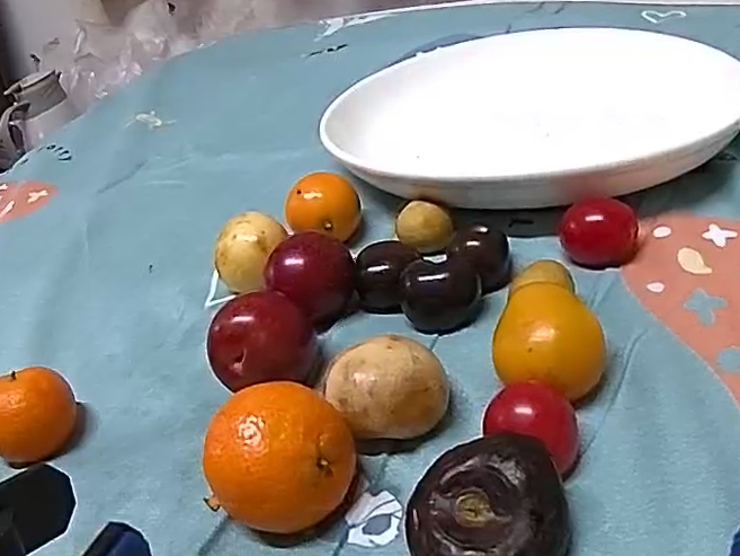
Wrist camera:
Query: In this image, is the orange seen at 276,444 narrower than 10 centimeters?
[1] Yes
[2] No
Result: 1
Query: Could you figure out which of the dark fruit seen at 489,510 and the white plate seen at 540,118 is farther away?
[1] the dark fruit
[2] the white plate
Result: 2
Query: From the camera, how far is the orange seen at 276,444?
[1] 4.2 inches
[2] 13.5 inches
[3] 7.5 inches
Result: 3
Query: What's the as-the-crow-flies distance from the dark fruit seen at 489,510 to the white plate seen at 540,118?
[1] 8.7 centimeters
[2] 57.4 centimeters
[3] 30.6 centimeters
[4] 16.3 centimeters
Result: 3
